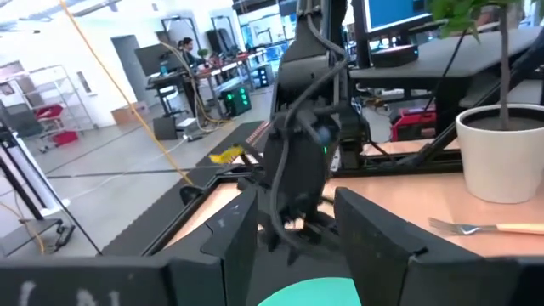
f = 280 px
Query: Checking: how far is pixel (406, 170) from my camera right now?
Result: Roughly 59.9 centimeters
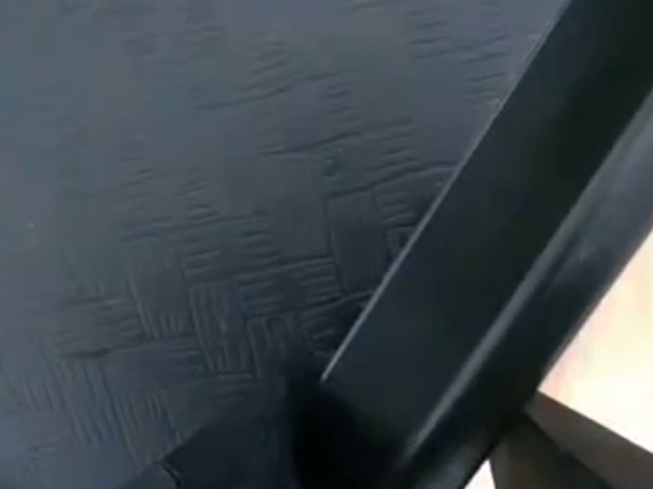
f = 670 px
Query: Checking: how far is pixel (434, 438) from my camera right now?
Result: Roughly 8.7 centimeters
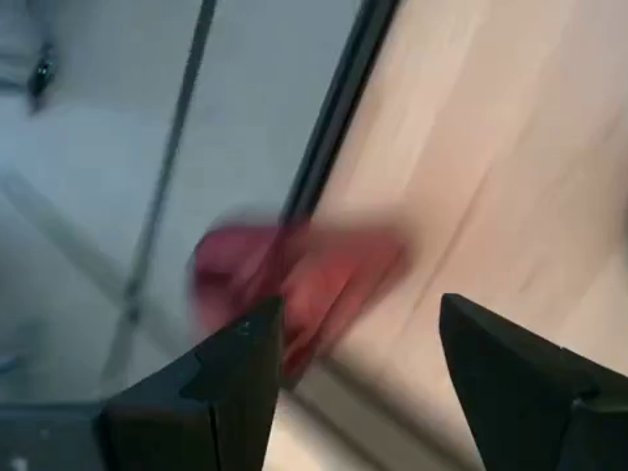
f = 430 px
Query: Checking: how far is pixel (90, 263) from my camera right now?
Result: Roughly 210.9 centimeters
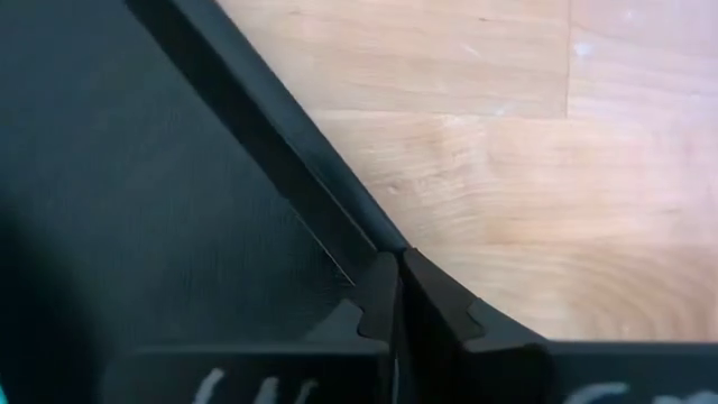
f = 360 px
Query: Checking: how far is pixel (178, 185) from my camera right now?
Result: Roughly 11.8 centimeters
